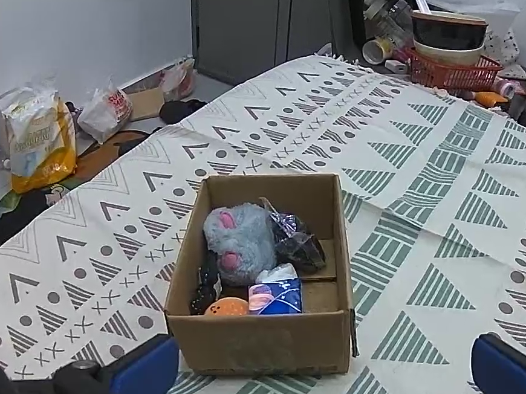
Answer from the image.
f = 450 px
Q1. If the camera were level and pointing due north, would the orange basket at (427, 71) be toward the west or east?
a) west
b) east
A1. b

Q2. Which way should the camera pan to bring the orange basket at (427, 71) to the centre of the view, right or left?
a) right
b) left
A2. a

